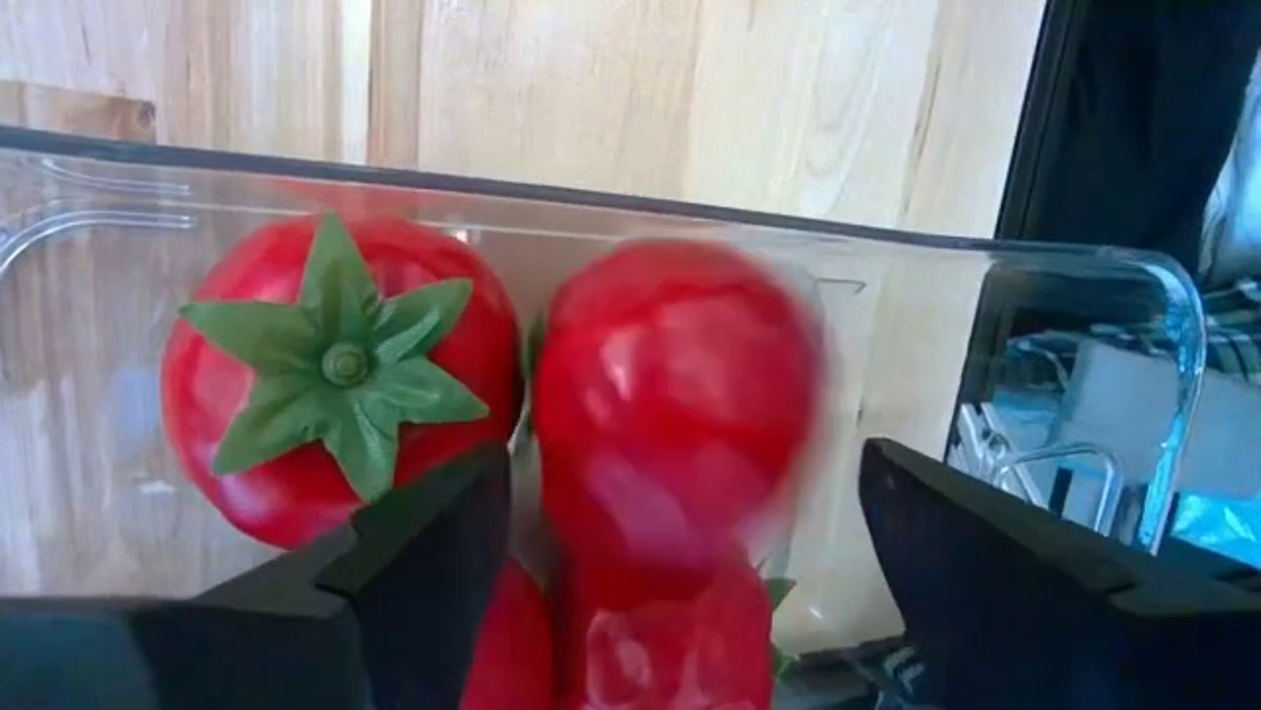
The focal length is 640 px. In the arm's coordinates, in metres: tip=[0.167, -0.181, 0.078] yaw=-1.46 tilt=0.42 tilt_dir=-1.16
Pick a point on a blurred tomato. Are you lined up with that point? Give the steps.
Blurred tomato: at (666, 405)
Where the gripper would land: (693, 471)
Gap right in the image: about -0.007 m
Gap up in the image: about 0.015 m
Image right, in the arm's axes = (cos(yaw), sin(yaw)) = (cos(-1.46), sin(-1.46)) = (0.111, -0.994)
Image up, in the arm's axes = (-sin(yaw), cos(yaw)) = (0.994, 0.111)
Move = gap right * image right + gap up * image up = -0.007 * (0.111, -0.994) + 0.015 * (0.994, 0.111) = (0.014, 0.009) m
Goal = tip + move = (0.167, -0.181) + (0.014, 0.009) = (0.181, -0.172) m
Distance to move = sqrt(0.014^2 + 0.009^2) = 0.017 m
Lined up (within 0.02 m)? 0.017 < 0.02, so yes
